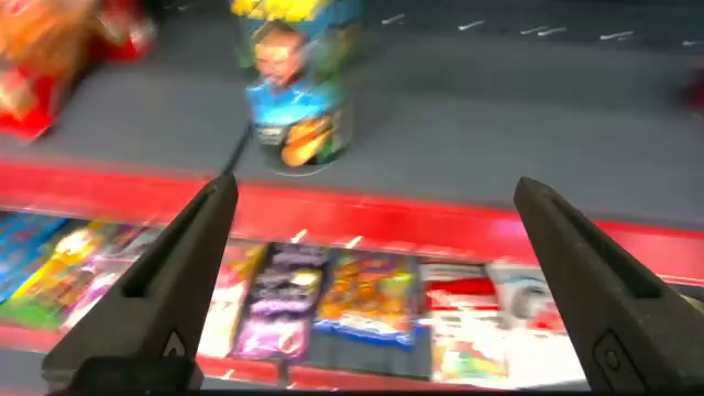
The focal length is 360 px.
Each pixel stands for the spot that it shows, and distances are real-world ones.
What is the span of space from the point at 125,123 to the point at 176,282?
29.2cm

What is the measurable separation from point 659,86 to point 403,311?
1.453 ft

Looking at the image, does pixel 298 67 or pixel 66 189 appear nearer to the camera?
pixel 298 67

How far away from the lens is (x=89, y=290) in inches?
24.91

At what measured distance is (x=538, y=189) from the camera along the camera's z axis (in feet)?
0.377

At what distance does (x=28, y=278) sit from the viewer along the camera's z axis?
0.669 meters

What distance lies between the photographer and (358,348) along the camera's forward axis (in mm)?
575

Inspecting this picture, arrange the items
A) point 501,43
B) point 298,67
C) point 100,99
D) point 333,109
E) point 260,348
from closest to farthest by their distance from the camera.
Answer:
point 298,67
point 333,109
point 100,99
point 501,43
point 260,348

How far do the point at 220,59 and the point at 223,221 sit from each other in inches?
13.38

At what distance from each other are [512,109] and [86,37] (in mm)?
435

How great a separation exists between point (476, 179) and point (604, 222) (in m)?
0.091

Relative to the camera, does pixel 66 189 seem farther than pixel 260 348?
No

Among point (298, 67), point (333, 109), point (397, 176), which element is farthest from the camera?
point (397, 176)

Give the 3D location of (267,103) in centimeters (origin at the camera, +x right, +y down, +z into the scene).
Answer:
(-5.4, -6.5, 23.4)

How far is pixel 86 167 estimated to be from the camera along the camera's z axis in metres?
0.275

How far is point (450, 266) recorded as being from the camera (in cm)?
65.9

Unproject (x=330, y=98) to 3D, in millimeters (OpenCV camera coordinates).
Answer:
(-13, -68, 232)

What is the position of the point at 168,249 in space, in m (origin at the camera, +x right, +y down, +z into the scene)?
(-0.046, 0.011, 0.090)

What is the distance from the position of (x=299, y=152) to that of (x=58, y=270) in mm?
681

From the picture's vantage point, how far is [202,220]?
100mm

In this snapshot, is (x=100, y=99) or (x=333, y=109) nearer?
(x=333, y=109)

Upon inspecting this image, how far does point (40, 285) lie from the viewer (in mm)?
657

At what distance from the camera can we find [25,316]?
25.06 inches
